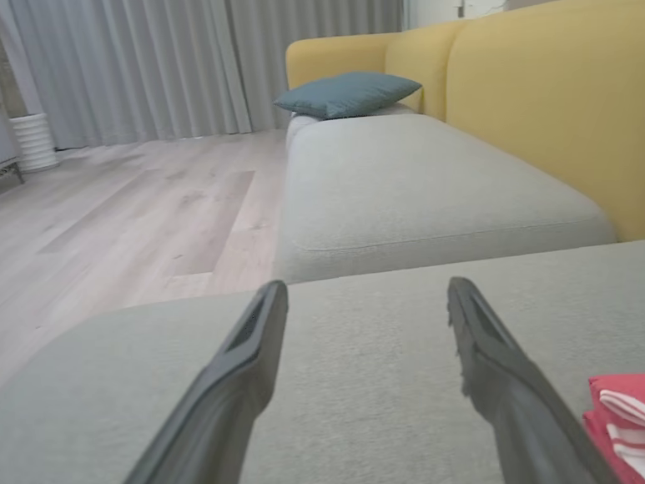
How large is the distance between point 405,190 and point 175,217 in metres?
1.351

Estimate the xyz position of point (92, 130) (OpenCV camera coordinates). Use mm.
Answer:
(-1950, -948, 3670)

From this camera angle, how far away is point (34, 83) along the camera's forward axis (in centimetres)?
351.5

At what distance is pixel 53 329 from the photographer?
1111 mm

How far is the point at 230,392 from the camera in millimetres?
75

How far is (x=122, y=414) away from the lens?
30.5 cm

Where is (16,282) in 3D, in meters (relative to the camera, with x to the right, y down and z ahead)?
(-0.996, 0.133, 1.403)

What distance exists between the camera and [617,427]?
0.674 feet

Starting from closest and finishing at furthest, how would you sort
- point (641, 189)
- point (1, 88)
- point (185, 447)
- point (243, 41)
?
point (185, 447)
point (641, 189)
point (1, 88)
point (243, 41)

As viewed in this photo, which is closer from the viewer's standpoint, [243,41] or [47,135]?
[47,135]

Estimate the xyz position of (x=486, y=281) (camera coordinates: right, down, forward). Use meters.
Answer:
(0.167, 0.040, 0.398)

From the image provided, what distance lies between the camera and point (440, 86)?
157.6cm

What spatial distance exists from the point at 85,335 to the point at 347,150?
740mm

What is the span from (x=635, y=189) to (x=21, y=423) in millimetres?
824

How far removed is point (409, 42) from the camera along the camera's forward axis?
203.3 cm

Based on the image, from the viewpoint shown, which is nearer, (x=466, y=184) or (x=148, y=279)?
(x=466, y=184)

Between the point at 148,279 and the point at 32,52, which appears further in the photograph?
the point at 32,52

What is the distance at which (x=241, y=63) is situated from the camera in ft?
11.422

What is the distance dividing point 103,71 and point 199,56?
0.795 metres

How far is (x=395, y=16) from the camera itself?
3359mm

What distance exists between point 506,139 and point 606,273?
2.474 feet

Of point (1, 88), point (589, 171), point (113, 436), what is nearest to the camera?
point (113, 436)

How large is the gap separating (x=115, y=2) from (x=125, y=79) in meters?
0.562
